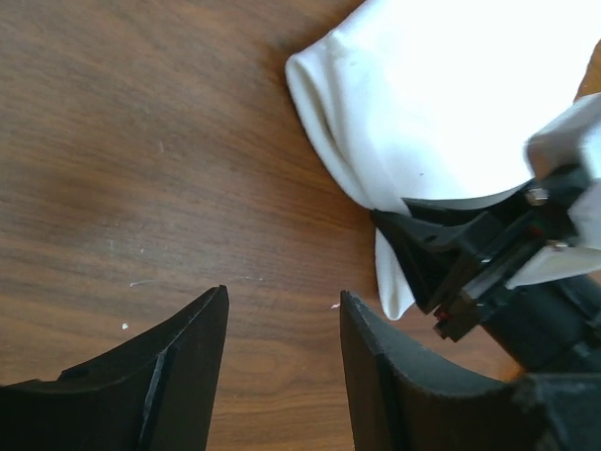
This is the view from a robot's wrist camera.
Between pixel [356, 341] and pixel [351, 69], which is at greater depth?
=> pixel [351, 69]
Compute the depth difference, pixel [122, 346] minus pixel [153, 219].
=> -121 mm
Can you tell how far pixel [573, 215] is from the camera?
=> 124 mm
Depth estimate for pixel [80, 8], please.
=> 168 mm
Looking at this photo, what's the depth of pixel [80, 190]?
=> 188 mm
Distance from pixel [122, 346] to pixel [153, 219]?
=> 131 mm
